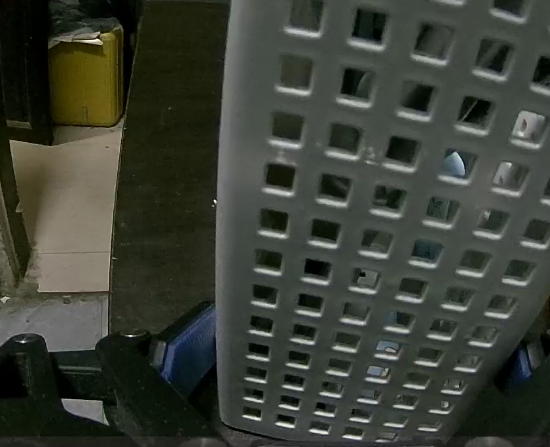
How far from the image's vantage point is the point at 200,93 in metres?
0.343

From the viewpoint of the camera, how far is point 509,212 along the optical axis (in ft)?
0.245

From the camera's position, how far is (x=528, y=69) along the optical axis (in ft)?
0.198

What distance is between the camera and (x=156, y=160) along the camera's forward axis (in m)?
0.264

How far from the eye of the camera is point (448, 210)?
7.9 cm

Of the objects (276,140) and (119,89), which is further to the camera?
(119,89)

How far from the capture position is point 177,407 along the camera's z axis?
74mm

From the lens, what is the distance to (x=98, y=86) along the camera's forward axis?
1607 mm

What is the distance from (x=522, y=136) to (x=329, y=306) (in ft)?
0.162

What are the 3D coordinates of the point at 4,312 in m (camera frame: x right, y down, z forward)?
(-0.646, 0.215, 1.017)

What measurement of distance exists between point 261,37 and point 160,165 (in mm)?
202

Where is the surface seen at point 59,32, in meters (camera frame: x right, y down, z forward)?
(-0.772, -0.640, 1.493)

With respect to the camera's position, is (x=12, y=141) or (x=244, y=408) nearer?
(x=244, y=408)

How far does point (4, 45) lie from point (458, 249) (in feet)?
5.651

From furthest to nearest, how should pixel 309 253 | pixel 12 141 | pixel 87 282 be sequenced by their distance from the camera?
1. pixel 12 141
2. pixel 87 282
3. pixel 309 253

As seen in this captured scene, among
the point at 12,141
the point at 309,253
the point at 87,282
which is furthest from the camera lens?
the point at 12,141

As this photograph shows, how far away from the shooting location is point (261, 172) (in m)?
0.080

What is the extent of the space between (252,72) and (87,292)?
1162mm

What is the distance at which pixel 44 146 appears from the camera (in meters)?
1.590

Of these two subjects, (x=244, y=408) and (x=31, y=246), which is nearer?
(x=244, y=408)

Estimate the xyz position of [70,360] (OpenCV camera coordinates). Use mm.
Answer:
(-44, 29, 94)

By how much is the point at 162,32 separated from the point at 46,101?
133.6 cm

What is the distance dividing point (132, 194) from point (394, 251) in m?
0.176
